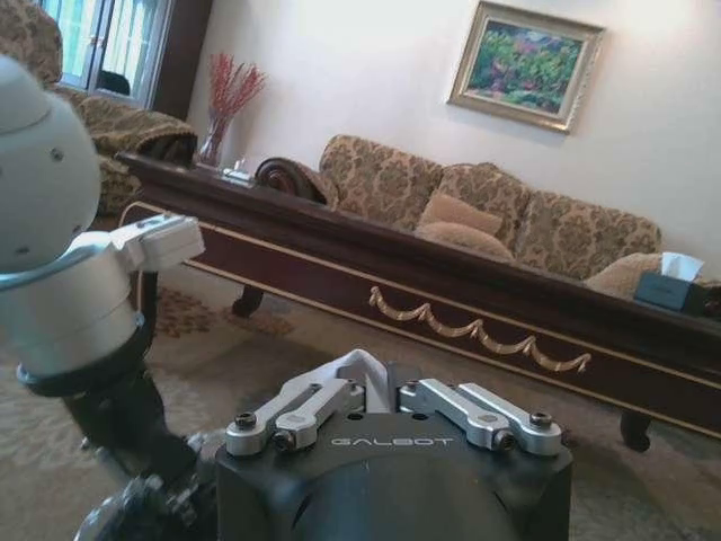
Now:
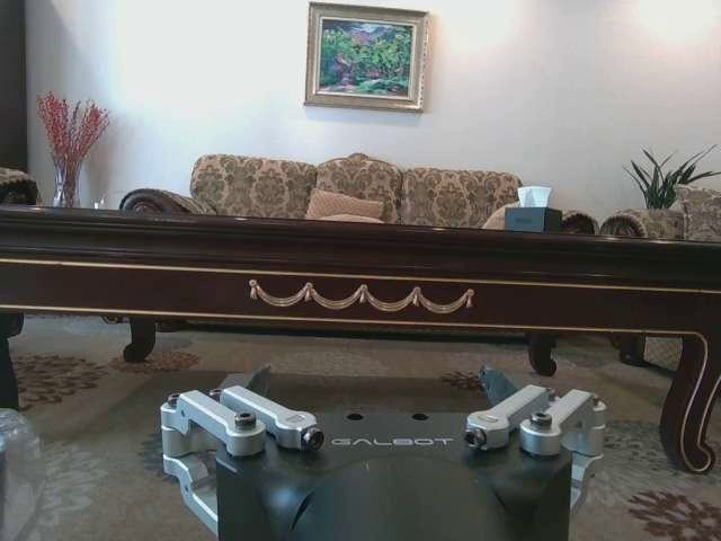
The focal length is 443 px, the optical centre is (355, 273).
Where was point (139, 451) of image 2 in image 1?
[236, 406]
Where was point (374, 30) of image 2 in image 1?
[540, 40]
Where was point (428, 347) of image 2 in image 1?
[512, 379]
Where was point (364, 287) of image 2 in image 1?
[479, 323]
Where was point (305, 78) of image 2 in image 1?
[455, 76]
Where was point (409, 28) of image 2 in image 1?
[579, 43]
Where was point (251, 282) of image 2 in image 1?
[373, 289]
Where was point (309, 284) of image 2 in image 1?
[426, 305]
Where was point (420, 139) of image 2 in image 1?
[559, 161]
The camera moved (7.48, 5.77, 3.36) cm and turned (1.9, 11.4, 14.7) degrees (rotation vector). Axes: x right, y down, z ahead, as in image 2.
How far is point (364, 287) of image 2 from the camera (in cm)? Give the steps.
Same point in image 1: (479, 323)
Lens distortion: small
Corrected for the turn = (479, 323) rotated by (-1.9, -11.4, -14.7) degrees = (399, 315)
Disparity in x = 399 - 364 = 35 px
Pixels from centre = 399 - 355 = 44 px
Depth = (focal length * move right - pixels from centre * move ahead) / disparity = (443 * 7.48 - 44 * 3.36) / 35 = (3313.64 - 147.84) / 35 = 3165.8 / 35 = 90.5 cm
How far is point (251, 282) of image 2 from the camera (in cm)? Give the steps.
Same point in image 1: (373, 289)
Lens distortion: small
Corrected for the turn = (373, 289) rotated by (-1.9, -11.4, -14.7) degrees = (291, 310)
Disparity in x = 291 - 251 = 40 px
Pixels from centre = 291 - 355 = -64 px
Depth = (focal length * move right - pixels from centre * move ahead) / disparity = (443 * 7.48 - (-64) * 3.36) / 40 = (3313.64 - (-215.04)) / 40 = 3528.68 / 40 = 88.2 cm
